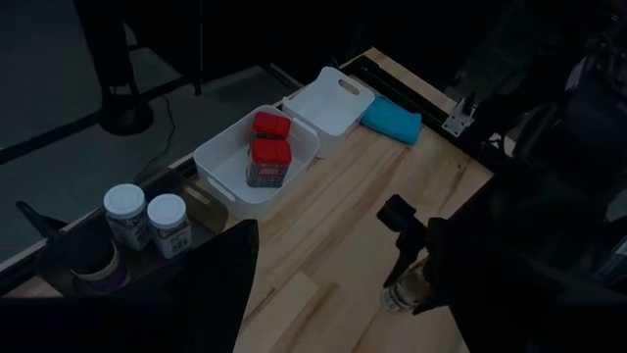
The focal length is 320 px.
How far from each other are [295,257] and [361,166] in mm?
262

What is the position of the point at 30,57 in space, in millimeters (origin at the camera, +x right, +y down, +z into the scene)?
(-1498, -640, 1653)

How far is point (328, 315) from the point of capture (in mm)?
488

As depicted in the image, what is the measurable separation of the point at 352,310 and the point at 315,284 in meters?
0.07

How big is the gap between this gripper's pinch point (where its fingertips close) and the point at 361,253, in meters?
0.47

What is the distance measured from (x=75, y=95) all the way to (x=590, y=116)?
1.99 meters

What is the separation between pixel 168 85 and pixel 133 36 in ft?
1.59

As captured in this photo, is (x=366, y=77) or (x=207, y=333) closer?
(x=207, y=333)

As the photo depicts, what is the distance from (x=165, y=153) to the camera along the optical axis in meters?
1.53

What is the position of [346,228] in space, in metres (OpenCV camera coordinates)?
(0.057, 0.092, 0.587)

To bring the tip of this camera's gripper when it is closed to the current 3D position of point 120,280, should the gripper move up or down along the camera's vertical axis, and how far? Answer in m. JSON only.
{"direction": "down", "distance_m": 0.108}

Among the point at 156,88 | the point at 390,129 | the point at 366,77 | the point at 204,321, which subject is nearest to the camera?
the point at 204,321

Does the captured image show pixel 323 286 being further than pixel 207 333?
Yes

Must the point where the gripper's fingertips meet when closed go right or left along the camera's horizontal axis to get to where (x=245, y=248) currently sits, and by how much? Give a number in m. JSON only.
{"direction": "left", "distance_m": 0.030}

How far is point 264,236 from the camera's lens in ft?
1.75

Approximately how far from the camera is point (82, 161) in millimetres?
1385

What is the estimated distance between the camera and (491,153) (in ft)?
2.70

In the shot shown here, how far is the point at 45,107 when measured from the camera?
1.50 m

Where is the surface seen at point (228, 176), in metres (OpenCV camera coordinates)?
(-0.157, -0.006, 0.575)

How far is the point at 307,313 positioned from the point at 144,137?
1408mm

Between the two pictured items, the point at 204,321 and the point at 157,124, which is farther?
the point at 157,124

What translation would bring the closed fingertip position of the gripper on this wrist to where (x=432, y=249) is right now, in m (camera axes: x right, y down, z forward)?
(0.028, 0.004, -0.006)

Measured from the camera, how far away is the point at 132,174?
141.7 centimetres

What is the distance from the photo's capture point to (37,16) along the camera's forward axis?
1852mm

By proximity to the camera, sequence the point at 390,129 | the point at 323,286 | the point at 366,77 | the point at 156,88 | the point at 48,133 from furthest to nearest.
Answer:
the point at 156,88 > the point at 48,133 > the point at 366,77 > the point at 390,129 > the point at 323,286

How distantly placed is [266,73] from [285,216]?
1.74 metres

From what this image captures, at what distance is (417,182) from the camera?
71.0cm
